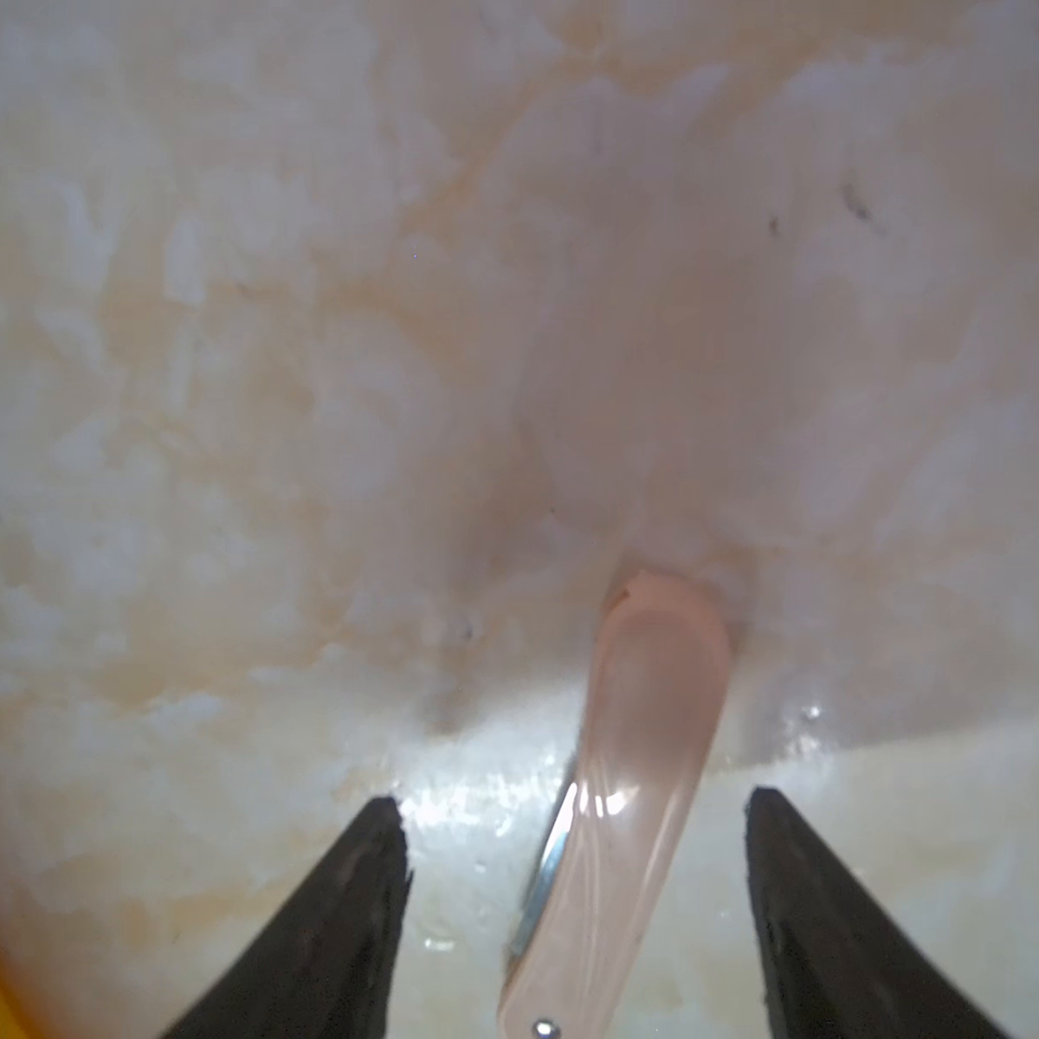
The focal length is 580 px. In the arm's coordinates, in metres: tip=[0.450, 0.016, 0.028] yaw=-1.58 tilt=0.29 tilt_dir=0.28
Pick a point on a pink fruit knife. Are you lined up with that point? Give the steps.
Pink fruit knife: pixel (650, 703)
Going straight down, the gripper lands at: (572, 792)
Offset right in the picture ≈ 0.014 m
Offset up in the picture ≈ 0.018 m
Picture right, in the arm's axes = (cos(yaw), sin(yaw)) = (cos(-1.58), sin(-1.58)) = (-0.009, -1.000)
Picture up, in the arm's axes = (-sin(yaw), cos(yaw)) = (1.000, -0.009)
Move = offset right × picture right + offset up × picture up = 0.014 × (-0.009, -1.000) + 0.018 × (1.000, -0.009) = (0.018, -0.014) m
Goal = tip + move = (0.450, 0.016) + (0.018, -0.014) = (0.468, 0.002) m
Length of the move = √(0.018² + (-0.014)²) = 0.023 m
Lined up (within 0.02 m)? 0.023 ≥ 0.02, so no
